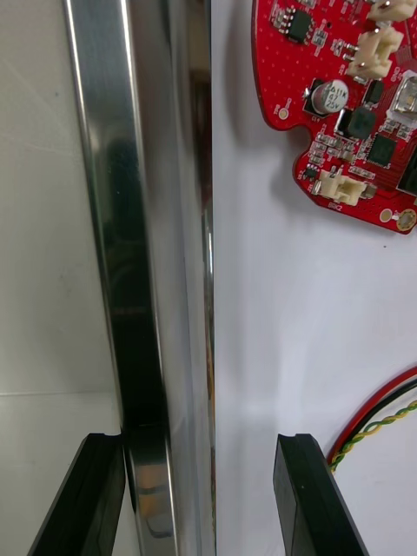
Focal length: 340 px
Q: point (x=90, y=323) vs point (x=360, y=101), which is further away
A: point (x=90, y=323)
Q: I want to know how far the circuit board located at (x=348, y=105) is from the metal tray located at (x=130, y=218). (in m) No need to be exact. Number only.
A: 0.06
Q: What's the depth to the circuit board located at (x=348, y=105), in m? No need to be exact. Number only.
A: 0.08
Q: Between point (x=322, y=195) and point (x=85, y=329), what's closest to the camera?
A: point (x=322, y=195)
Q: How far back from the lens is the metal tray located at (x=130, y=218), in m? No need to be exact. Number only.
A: 0.06
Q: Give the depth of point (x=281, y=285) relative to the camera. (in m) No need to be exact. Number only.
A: 0.10
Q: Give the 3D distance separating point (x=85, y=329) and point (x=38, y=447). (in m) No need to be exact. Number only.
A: 0.05
